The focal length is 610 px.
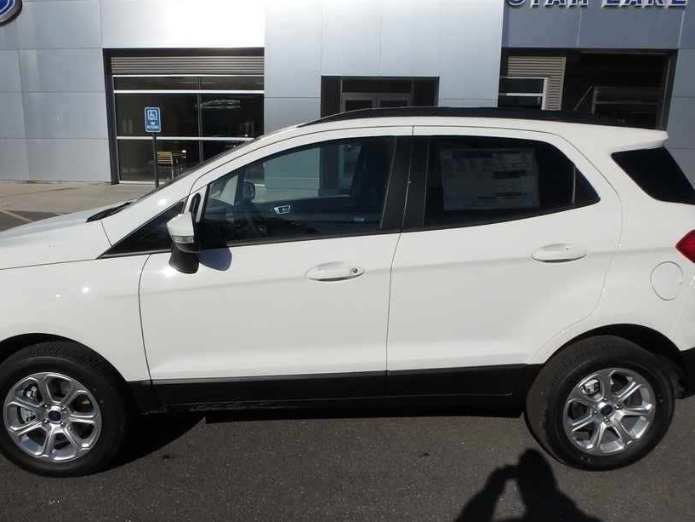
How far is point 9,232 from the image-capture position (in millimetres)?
3665

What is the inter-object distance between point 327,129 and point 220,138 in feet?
50.1

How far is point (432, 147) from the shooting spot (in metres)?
3.21

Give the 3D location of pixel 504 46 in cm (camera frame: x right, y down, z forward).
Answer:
(402, -549, 1600)

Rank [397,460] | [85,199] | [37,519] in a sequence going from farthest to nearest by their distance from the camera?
[85,199] > [397,460] > [37,519]

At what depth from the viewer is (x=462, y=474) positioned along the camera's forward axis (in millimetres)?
3238

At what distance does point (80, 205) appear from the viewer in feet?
45.2

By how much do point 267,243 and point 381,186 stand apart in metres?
0.66

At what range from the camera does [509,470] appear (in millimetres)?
3296

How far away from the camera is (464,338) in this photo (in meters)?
3.17

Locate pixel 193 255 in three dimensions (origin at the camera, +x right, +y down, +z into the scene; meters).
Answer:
(-0.75, -0.03, 2.92)

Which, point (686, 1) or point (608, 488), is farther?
point (686, 1)

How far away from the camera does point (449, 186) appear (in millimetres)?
3179

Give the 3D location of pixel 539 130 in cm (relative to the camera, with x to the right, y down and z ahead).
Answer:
(100, -68, 325)

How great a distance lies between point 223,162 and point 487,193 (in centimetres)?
136

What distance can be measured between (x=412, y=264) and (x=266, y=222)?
2.56ft

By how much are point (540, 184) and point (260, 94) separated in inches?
590

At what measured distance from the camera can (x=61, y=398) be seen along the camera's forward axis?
3059mm

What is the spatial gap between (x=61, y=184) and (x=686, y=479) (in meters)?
18.0

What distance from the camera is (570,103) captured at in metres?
19.2

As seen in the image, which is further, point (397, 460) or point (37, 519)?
point (397, 460)

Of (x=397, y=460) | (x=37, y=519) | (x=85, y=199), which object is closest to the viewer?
(x=37, y=519)
